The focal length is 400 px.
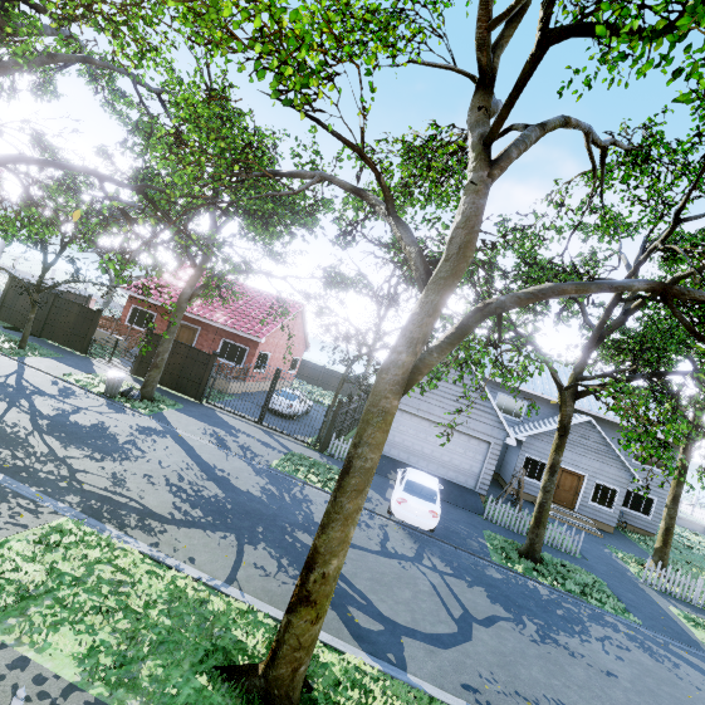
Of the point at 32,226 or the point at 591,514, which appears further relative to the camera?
the point at 591,514

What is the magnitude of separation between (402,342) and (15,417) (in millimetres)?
12305

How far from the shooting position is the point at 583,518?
74.5 ft

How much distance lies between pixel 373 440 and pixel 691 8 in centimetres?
570

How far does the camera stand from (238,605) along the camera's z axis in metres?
7.56

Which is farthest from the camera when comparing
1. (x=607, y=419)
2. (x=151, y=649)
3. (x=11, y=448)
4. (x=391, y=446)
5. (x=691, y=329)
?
(x=607, y=419)

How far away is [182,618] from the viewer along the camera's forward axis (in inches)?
266

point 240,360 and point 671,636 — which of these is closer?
point 671,636

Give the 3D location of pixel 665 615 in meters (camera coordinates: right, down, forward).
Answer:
(10.84, 9.05, 14.14)

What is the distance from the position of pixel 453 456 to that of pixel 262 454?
30.7ft

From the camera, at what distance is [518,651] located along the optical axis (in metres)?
9.17

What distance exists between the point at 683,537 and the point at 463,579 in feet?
93.7

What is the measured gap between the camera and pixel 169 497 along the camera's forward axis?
413 inches

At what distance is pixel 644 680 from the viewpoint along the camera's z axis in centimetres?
978

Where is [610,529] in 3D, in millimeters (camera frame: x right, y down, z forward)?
(14605, 9974, 22956)

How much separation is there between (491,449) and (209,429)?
42.7 ft

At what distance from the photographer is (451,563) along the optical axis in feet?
40.8

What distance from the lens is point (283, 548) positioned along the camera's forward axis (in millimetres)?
9976

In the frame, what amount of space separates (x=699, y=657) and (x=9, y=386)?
2334 centimetres

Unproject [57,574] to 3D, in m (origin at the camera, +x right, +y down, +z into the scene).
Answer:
(-4.70, 3.53, 6.68)

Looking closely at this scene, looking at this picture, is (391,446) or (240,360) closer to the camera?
(391,446)

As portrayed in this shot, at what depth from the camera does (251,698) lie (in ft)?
18.6

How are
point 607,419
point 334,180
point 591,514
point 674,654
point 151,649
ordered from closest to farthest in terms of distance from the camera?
point 151,649 → point 334,180 → point 674,654 → point 591,514 → point 607,419
